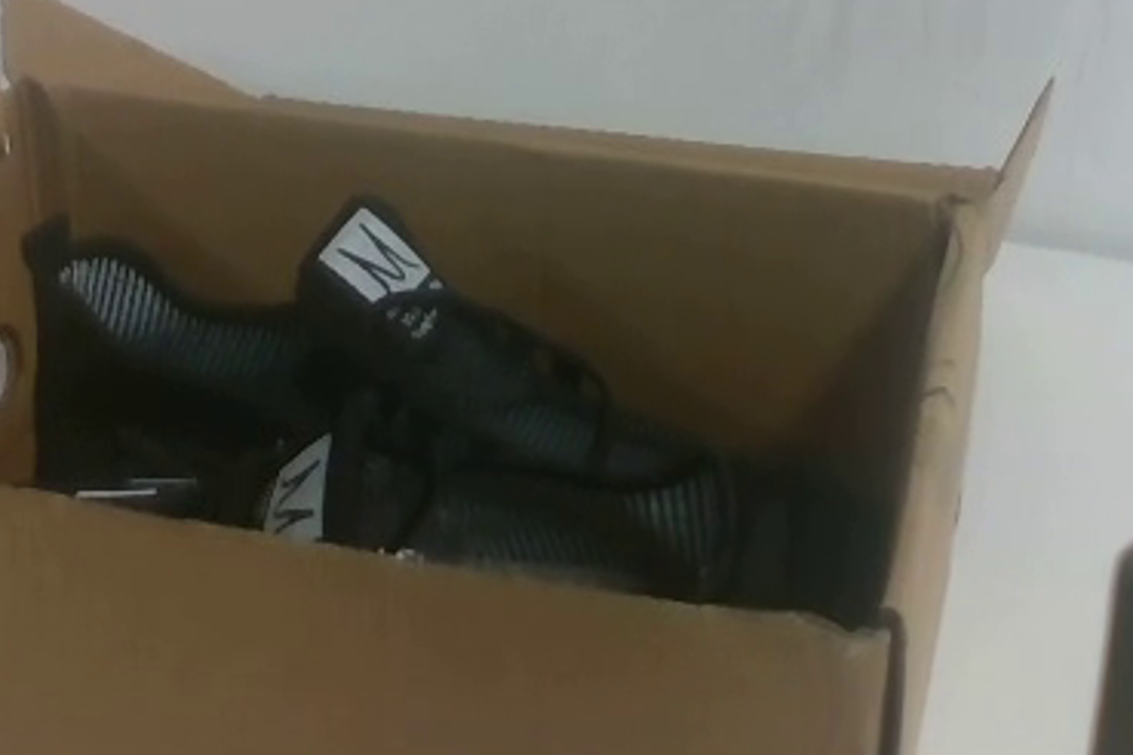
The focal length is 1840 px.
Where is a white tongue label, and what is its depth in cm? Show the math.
Location: (373, 256)
Edge pixels: (341, 231), (410, 292)
Apparent size = sqrt((410 - 341)^2 + (292 - 231)^2) = 92 px
True size: about 2.6 cm
Distance = focal length * true size / apparent size = 1840 * 2.6 / 92 = 52.0 cm
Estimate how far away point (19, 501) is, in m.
0.421
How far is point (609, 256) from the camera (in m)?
0.586
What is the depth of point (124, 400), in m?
0.542
